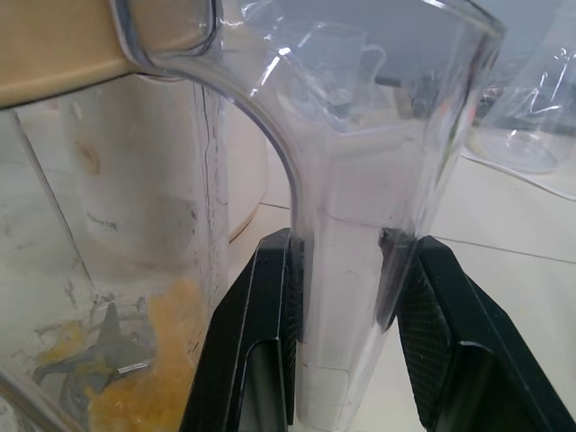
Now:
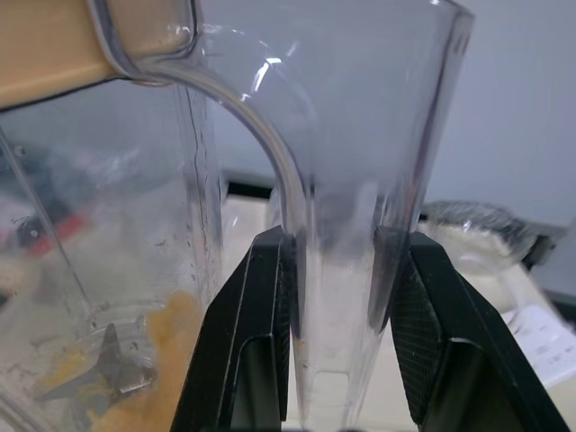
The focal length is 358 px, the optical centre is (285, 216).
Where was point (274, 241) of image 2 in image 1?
on the gripper
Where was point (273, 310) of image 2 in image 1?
on the gripper
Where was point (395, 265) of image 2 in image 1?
on the gripper
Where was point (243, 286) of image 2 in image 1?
on the gripper
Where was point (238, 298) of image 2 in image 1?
on the gripper
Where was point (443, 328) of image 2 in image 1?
on the gripper
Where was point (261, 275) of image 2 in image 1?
on the gripper
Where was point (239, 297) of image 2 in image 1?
on the gripper
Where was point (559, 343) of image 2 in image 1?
out of view
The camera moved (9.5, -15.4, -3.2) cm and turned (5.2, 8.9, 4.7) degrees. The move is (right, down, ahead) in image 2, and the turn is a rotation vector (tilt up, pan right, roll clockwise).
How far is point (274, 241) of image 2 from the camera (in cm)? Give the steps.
In image 1: it moves with the camera, so can't triangulate
Estimated depth ≈ 7.6 cm
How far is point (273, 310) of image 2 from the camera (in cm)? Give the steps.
In image 1: it moves with the camera, so can't triangulate
Estimated depth ≈ 6.3 cm
